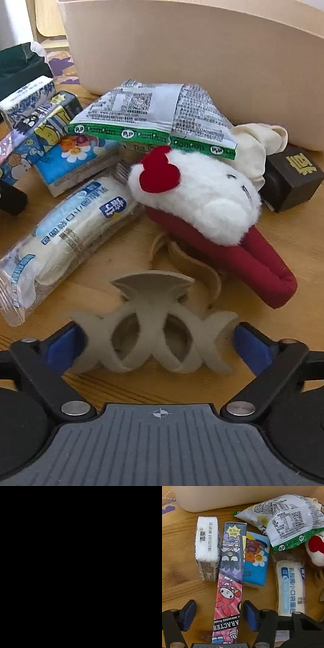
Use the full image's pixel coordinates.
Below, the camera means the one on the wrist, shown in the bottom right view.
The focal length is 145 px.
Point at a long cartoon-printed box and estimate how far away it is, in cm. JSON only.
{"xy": [230, 581], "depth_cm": 12.3}
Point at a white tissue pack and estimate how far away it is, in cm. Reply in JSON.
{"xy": [206, 546], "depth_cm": 11.7}
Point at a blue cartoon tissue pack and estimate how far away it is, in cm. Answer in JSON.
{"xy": [256, 558], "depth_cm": 14.6}
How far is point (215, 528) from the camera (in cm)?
12.2
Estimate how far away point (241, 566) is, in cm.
12.6
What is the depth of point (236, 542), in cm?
13.1
